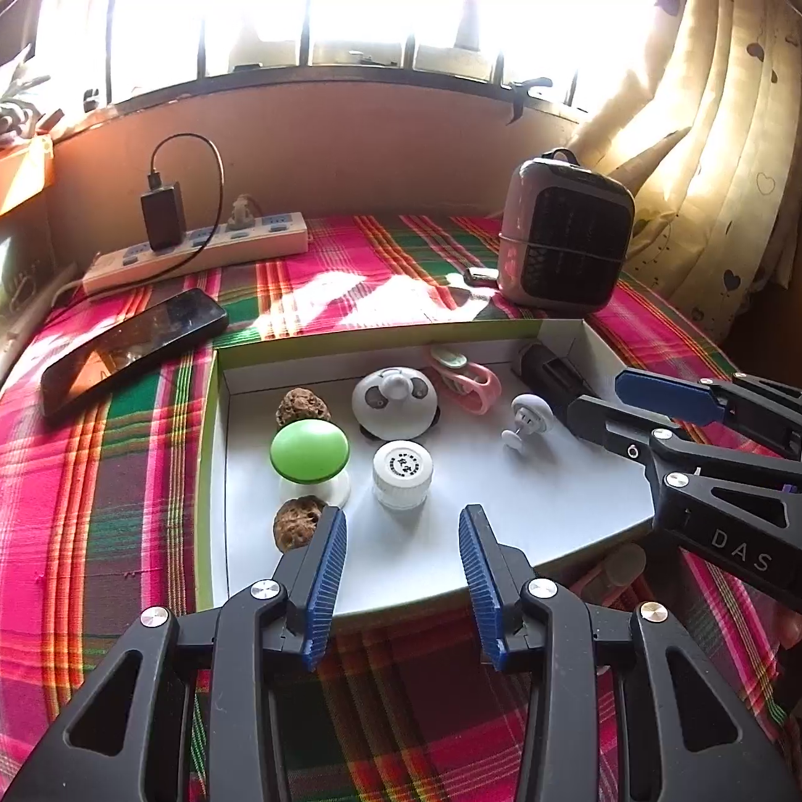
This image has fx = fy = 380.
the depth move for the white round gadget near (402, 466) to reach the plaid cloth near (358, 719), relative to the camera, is closer
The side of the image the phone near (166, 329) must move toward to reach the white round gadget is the right.
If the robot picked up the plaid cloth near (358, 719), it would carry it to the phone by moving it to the left in the frame.
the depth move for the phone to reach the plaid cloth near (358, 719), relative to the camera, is closer
